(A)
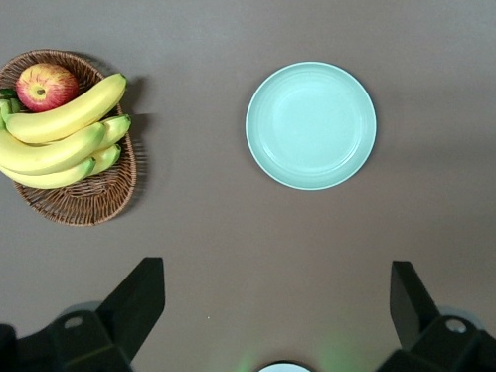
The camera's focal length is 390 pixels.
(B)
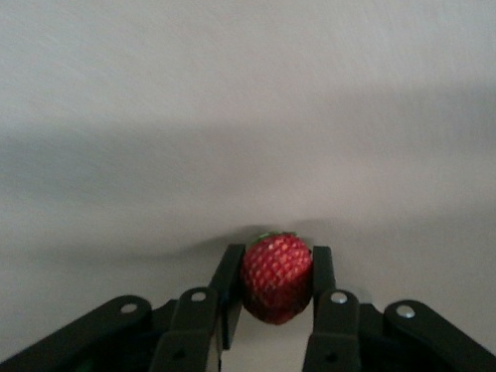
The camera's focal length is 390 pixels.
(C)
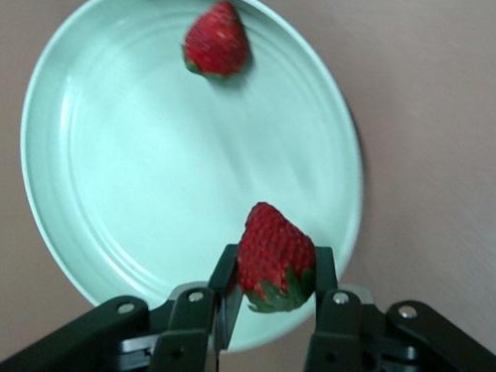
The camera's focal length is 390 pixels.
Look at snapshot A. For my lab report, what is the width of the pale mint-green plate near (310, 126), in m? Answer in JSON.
{"result_m": 0.201}
